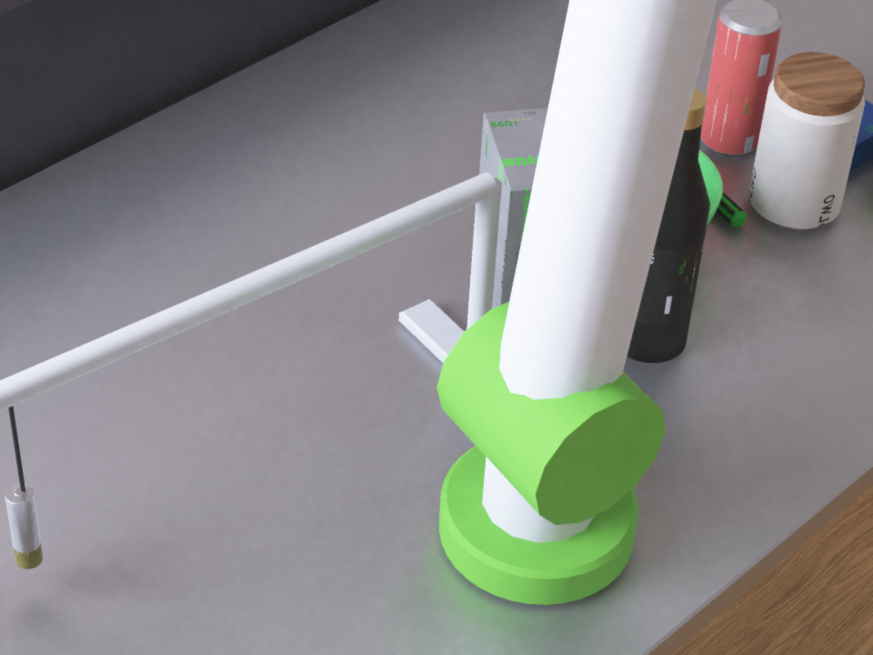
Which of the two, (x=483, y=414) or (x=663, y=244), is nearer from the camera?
(x=483, y=414)

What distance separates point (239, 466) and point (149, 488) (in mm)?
67

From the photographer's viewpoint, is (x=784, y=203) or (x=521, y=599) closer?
(x=521, y=599)

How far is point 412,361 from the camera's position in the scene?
1515 mm

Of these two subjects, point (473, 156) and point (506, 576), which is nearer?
point (506, 576)

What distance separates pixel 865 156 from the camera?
1719mm

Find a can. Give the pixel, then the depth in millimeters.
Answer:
[740,75], 1663 millimeters

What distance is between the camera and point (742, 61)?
1.65 meters

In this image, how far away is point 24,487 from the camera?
126.7 cm

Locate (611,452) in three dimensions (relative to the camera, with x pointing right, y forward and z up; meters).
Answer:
(0.114, 1.274, -0.081)

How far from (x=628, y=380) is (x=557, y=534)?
13.1cm

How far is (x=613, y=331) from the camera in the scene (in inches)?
48.16

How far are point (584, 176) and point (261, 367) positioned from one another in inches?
17.21

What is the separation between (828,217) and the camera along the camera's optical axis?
1.65 m

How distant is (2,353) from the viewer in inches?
59.18

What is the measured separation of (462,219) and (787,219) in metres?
0.27

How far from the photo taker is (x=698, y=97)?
1.39m

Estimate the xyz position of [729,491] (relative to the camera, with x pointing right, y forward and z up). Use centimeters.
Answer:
(21.3, 142.8, -11.9)
